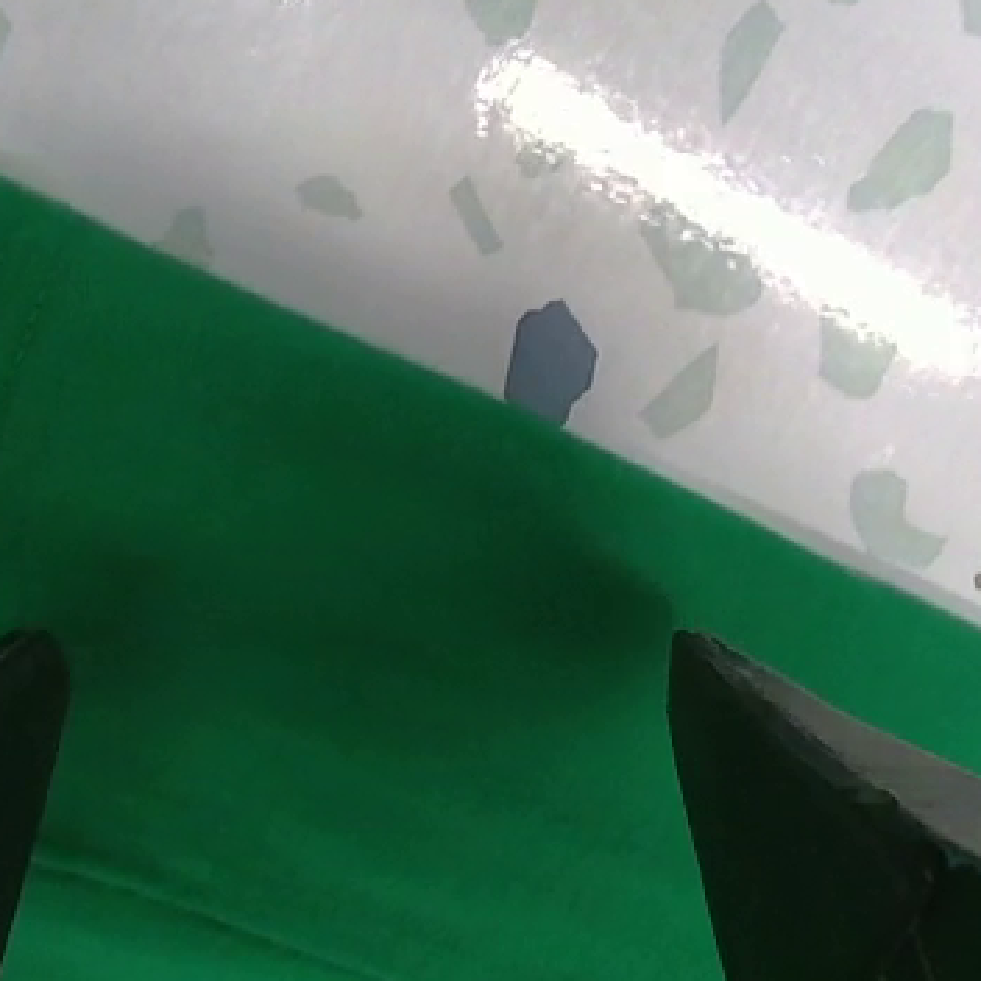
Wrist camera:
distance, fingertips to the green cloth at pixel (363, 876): 4.3 centimetres
